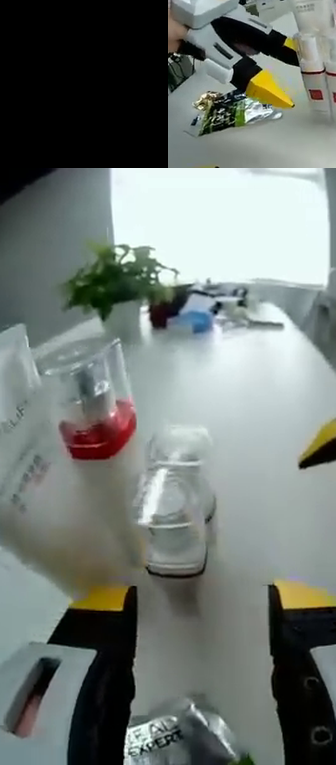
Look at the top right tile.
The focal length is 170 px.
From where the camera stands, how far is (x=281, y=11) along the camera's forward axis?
2622 mm

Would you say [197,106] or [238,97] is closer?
[238,97]

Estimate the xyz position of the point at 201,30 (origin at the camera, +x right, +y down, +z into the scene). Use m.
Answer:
(-0.056, -0.055, 0.173)

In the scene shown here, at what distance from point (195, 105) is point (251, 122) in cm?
20.0

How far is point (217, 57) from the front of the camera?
165 millimetres

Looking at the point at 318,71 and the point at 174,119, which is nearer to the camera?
the point at 318,71

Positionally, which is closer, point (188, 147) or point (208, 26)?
point (208, 26)

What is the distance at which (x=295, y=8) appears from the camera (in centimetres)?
19.5

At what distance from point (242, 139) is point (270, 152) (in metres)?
0.057

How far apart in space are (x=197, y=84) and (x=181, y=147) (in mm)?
249

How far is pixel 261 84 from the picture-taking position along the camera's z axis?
0.162 metres

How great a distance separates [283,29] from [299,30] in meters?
0.493

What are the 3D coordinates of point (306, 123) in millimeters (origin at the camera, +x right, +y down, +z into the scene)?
(72, 54, 223)

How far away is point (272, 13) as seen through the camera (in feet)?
9.130

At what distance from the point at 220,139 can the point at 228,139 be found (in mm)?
17

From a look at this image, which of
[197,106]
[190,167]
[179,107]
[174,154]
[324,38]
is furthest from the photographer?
[179,107]

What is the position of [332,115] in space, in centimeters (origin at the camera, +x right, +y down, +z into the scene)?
(9.4, 3.9, 18.6)

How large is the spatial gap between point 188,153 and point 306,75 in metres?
0.237

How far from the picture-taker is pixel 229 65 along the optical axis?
0.539ft

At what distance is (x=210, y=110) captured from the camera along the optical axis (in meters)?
0.353

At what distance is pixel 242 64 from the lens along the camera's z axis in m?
0.167

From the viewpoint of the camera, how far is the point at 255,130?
0.835 ft

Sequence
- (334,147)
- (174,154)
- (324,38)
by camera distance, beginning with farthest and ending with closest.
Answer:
1. (174,154)
2. (334,147)
3. (324,38)
